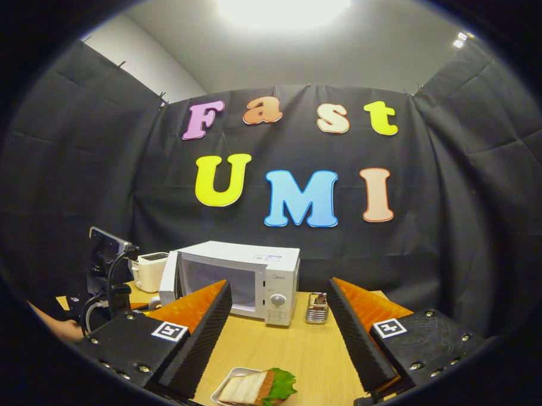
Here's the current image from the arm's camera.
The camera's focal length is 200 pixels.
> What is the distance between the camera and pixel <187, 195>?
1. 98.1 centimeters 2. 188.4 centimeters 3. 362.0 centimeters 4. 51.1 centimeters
1
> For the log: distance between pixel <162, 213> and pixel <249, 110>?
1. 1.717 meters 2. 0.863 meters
2
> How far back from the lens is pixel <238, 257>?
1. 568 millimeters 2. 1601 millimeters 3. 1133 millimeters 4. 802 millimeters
1
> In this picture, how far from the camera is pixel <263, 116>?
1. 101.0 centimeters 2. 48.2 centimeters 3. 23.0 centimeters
1
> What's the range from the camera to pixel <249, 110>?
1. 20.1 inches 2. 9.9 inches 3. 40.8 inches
3
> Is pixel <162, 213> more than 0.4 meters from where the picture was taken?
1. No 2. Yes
2
